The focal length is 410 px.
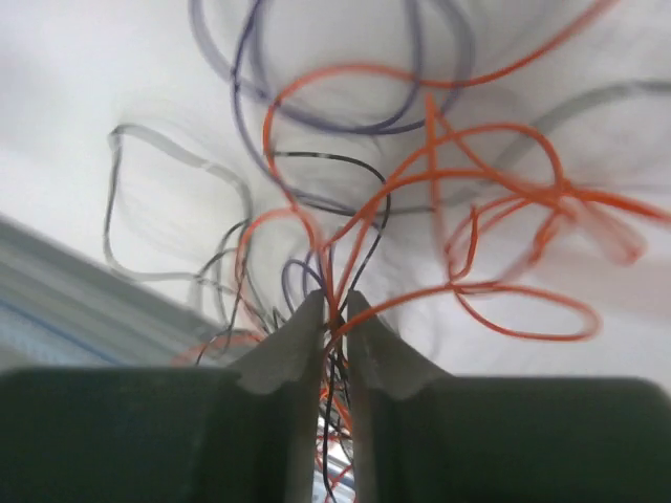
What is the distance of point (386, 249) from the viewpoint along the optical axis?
17.3cm

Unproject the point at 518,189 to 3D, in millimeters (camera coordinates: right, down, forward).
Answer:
(62, -22, 141)

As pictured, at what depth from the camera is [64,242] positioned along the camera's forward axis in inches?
9.72

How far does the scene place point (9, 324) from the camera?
33.7 cm

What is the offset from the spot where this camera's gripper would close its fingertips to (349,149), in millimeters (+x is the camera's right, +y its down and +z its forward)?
(6, -56, 4)

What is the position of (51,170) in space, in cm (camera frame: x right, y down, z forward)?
(-15.1, -4.3, 21.4)

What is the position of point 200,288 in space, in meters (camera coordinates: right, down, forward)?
(-0.077, 0.021, 0.228)

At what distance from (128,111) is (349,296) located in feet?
0.419

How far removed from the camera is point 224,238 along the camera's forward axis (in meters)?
0.200

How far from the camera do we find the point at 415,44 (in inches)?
5.02

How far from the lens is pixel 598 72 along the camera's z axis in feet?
0.382

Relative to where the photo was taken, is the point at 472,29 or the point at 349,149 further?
the point at 349,149

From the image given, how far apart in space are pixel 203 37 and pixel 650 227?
168 millimetres

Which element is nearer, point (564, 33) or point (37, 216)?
point (564, 33)

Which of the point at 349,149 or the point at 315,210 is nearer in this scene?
the point at 349,149

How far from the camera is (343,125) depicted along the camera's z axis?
14.9cm

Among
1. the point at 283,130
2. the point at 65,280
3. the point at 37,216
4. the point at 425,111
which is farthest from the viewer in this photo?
the point at 65,280

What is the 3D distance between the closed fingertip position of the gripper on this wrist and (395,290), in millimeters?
43

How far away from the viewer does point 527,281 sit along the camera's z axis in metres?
0.160

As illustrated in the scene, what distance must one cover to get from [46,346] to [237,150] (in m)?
0.288

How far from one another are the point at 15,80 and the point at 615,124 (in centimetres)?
24.5

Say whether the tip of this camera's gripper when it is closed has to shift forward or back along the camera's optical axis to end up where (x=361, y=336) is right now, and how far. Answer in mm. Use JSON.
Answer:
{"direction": "back", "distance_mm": 50}

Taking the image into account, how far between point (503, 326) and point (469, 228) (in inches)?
1.98

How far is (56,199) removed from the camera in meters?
0.226

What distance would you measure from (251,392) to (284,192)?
14.0 centimetres

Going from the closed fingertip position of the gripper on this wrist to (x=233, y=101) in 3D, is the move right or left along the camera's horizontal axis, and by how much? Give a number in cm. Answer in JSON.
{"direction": "left", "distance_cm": 3.9}

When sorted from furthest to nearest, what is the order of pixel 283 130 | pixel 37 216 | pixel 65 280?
pixel 65 280, pixel 37 216, pixel 283 130
